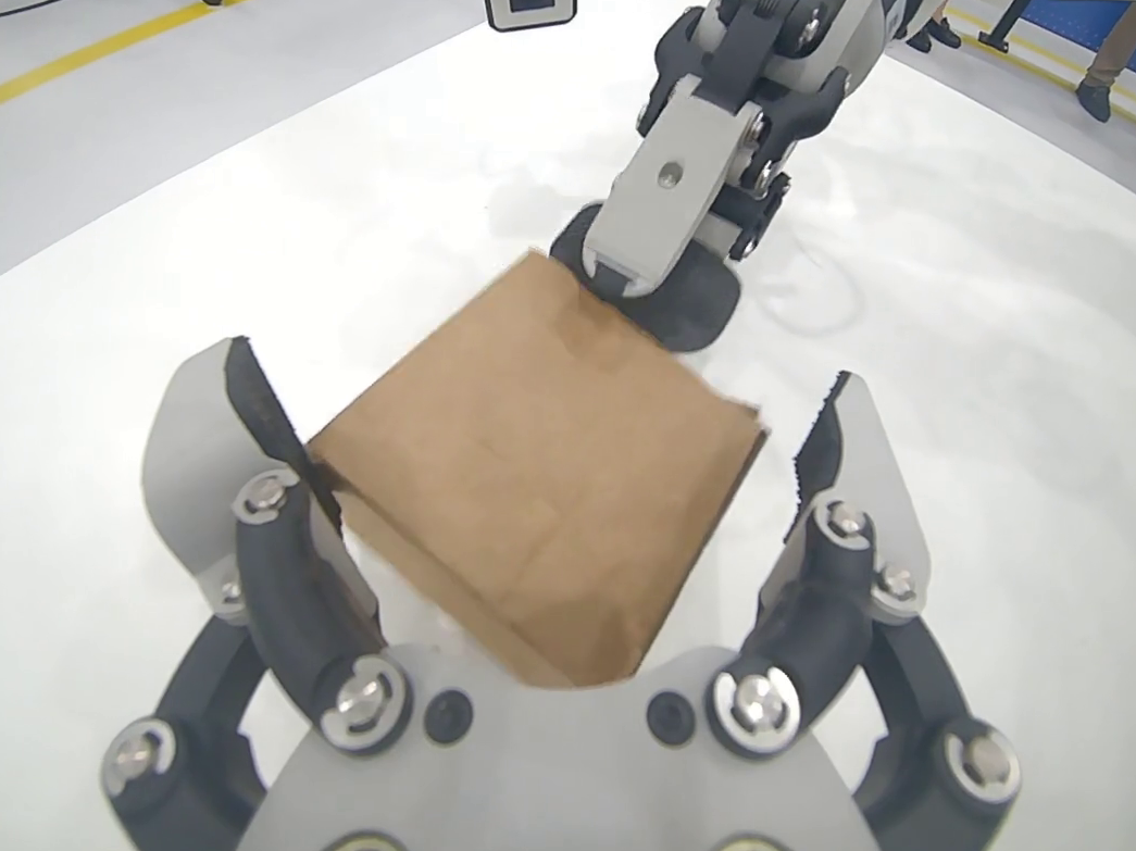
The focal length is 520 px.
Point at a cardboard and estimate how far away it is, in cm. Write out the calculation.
Position in the image: (541, 467)
Edge pixels: (414, 349), (682, 584)
Apparent size = sqrt((682 - 414)^2 + (584 - 349)^2) = 356 px
Real size ≈ 8.0 cm
Distance from the camera = focal length * real size / apparent size = 520 * 8.0 / 356 = 11.7 cm
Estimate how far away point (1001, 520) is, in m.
0.23
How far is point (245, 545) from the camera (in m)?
0.07
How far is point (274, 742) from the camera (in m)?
0.14
